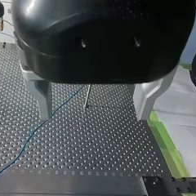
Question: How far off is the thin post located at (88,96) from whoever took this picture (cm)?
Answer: 78.0 cm

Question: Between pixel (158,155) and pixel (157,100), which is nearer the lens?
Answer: pixel (158,155)

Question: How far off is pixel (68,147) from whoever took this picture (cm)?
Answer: 64.5 cm

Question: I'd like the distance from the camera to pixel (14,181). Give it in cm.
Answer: 52.9 cm

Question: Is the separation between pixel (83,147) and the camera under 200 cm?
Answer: yes

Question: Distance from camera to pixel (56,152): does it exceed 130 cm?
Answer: no

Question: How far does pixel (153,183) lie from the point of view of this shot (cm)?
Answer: 60.7 cm

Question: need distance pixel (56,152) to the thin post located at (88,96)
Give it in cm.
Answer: 22.8 cm

